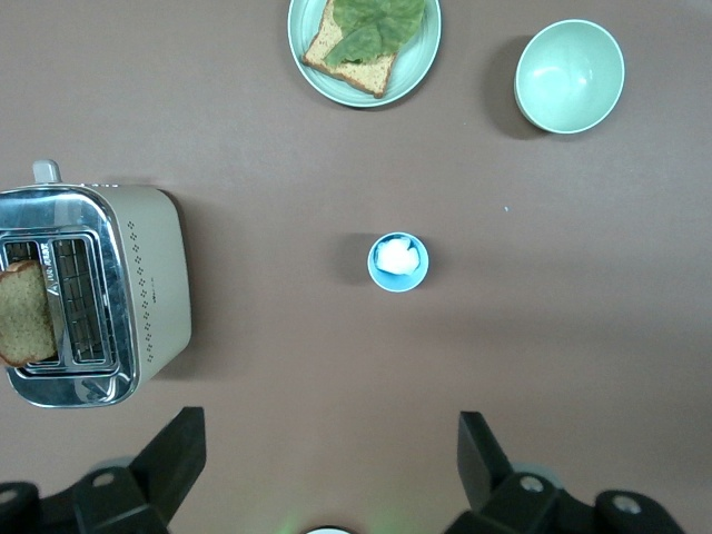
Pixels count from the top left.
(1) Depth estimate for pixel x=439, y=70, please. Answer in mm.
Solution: 582
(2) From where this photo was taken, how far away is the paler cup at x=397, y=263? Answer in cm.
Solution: 58.0
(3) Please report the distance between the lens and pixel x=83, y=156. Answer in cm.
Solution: 60.5
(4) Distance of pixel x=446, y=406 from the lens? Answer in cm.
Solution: 66.9
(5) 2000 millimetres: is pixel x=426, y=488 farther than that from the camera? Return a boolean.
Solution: false
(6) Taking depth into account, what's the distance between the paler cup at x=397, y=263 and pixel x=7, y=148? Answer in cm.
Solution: 57.2
